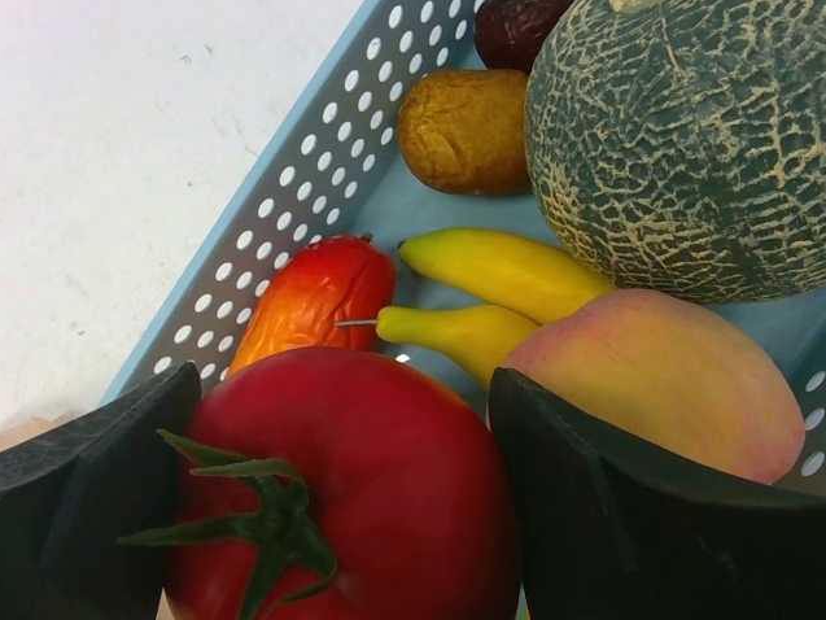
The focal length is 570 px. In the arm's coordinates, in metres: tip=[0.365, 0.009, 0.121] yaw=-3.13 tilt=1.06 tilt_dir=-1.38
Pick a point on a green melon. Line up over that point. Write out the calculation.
Green melon: at (720, 107)
Where the gripper would land: (343, 376)
Error right in the picture ≈ 0.093 m
Error up in the picture ≈ 0.062 m
Picture right, in the arm's axes = (cos(yaw), sin(yaw)) = (cos(-3.13), sin(-3.13)) = (-1.000, -0.012)
Picture up, in the arm's axes = (-sin(yaw), cos(yaw)) = (0.012, -1.000)
Move = error right × picture right + error up × picture up = 0.093 × (-1.000, -0.012) + 0.062 × (0.012, -1.000) = (-0.092, -0.063) m
New position = tip + move = (0.365, 0.009) + (-0.092, -0.063) = (0.273, -0.054) m
Length of the move = √((-0.092)² + (-0.063)²) = 0.112 m
Lined up before the move (within 0.02 m)? 0.112 ≥ 0.02, so no
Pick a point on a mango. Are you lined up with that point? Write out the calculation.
Mango: at (643, 359)
Where the gripper would land: (343, 376)
Error right in the picture ≈ 0.074 m
Error up in the picture ≈ 0.004 m
Picture right, in the arm's axes = (cos(yaw), sin(yaw)) = (cos(-3.13), sin(-3.13)) = (-1.000, -0.012)
Picture up, in the arm's axes = (-sin(yaw), cos(yaw)) = (0.012, -1.000)
Move = error right × picture right + error up × picture up = 0.074 × (-1.000, -0.012) + 0.004 × (0.012, -1.000) = (-0.074, -0.005) m
New position = tip + move = (0.365, 0.009) + (-0.074, -0.005) = (0.291, 0.004) m
Length of the move = √((-0.074)² + (-0.005)²) = 0.074 m
Lined up (within 0.02 m)? 0.074 ≥ 0.02, so no
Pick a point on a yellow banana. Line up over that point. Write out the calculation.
Yellow banana: at (518, 273)
Where the gripper would land: (343, 376)
Error right in the picture ≈ 0.043 m
Error up in the picture ≈ 0.042 m
Picture right, in the arm's axes = (cos(yaw), sin(yaw)) = (cos(-3.13), sin(-3.13)) = (-1.000, -0.012)
Picture up, in the arm's axes = (-sin(yaw), cos(yaw)) = (0.012, -1.000)
Move = error right × picture right + error up × picture up = 0.043 × (-1.000, -0.012) + 0.042 × (0.012, -1.000) = (-0.042, -0.043) m
New position = tip + move = (0.365, 0.009) + (-0.042, -0.043) = (0.323, -0.034) m
Length of the move = √((-0.042)² + (-0.043)²) = 0.060 m
Lined up before the move (within 0.02 m)? 0.060 ≥ 0.02, so no
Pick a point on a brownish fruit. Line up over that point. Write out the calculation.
Brownish fruit: at (460, 119)
Where the gripper would land: (343, 376)
Error right in the picture ≈ 0.024 m
Error up in the picture ≈ 0.107 m
Picture right, in the arm's axes = (cos(yaw), sin(yaw)) = (cos(-3.13), sin(-3.13)) = (-1.000, -0.012)
Picture up, in the arm's axes = (-sin(yaw), cos(yaw)) = (0.012, -1.000)
Move = error right × picture right + error up × picture up = 0.024 × (-1.000, -0.012) + 0.107 × (0.012, -1.000) = (-0.023, -0.107) m
New position = tip + move = (0.365, 0.009) + (-0.023, -0.107) = (0.342, -0.098) m
Length of the move = √((-0.023)² + (-0.107)²) = 0.109 m
Lined up before the move (within 0.02 m)? 0.109 ≥ 0.02, so no
